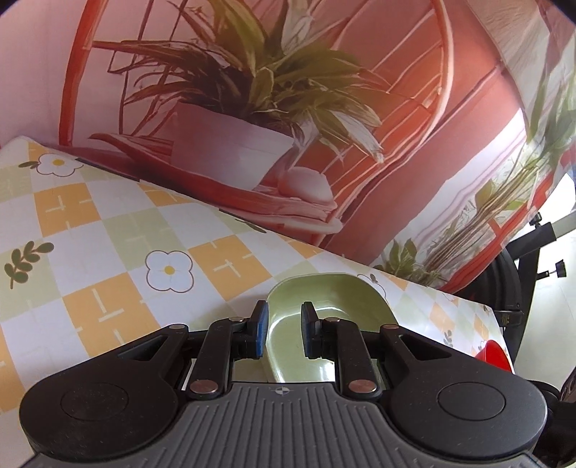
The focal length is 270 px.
Prompt: Pick the farther one: the spot at [327, 152] or the spot at [195, 268].
Response: The spot at [327, 152].

Prompt: Pick the farther one: the spot at [309, 253] or the spot at [304, 208].
Response: The spot at [304, 208].

Prompt: Pick the farther one: the spot at [138, 51] or the spot at [137, 115].
Response: The spot at [137, 115].

Prompt: Give me the range from the camera to the spot at [97, 153]. No need to be exact. Spell it out.
Response: Twenty-five centimetres.

Prompt: Estimate the real-world distance between the spot at [137, 115] and the spot at [195, 268]. No need to be exact. Spell it out.
Response: Eighteen centimetres.

